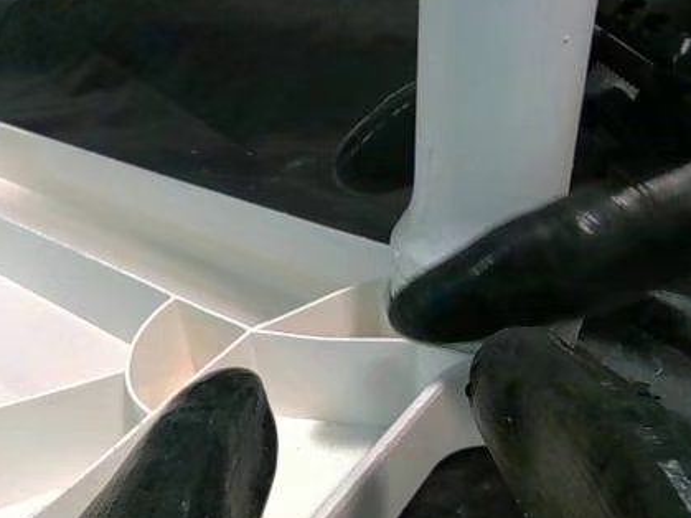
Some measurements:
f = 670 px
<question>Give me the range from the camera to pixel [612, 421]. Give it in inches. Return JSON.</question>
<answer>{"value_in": 2.8}</answer>
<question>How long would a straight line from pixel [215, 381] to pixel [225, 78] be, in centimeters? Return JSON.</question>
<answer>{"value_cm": 32.3}</answer>
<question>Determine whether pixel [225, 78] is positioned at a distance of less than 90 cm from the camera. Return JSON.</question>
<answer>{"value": true}</answer>
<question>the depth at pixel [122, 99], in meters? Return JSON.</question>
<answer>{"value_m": 0.397}</answer>
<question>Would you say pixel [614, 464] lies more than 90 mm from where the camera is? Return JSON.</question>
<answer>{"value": false}</answer>
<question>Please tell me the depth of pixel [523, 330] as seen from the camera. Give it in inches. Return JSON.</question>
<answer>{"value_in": 3.8}</answer>
